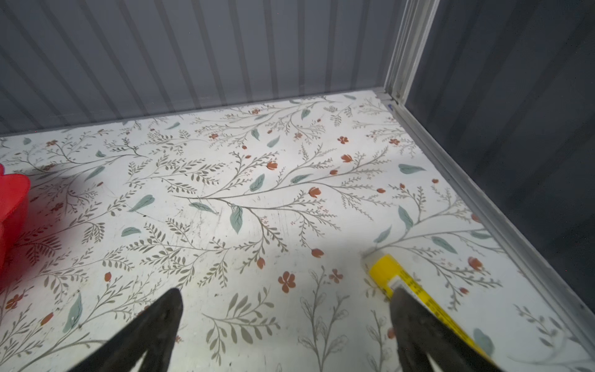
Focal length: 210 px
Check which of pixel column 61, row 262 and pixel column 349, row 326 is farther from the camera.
Pixel column 61, row 262
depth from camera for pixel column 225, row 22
About 35.5 cm
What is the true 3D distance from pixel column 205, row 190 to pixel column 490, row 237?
About 31.9 cm
